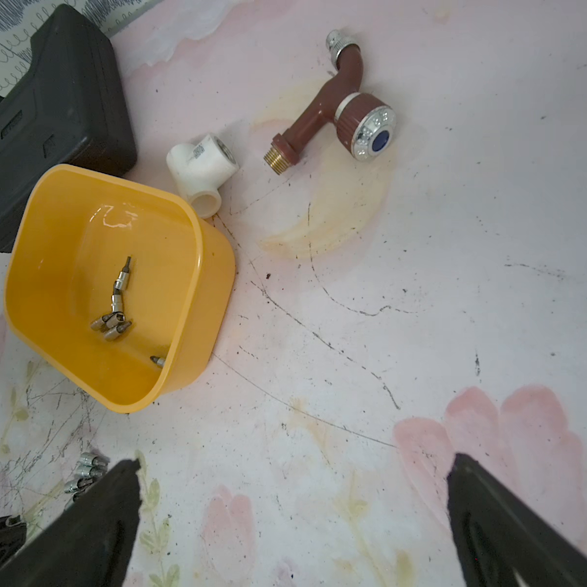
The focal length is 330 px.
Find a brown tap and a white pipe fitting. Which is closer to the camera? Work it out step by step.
Brown tap: at (337, 112), depth ≈ 24.1 cm
White pipe fitting: at (201, 173), depth ≈ 28.8 cm
Compare the depths: 24.1 < 28.8
Closer: brown tap
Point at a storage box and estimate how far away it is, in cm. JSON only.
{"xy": [216, 285], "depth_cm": 26.4}
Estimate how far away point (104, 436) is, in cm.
34.6
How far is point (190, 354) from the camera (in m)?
0.26
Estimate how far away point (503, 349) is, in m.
0.21
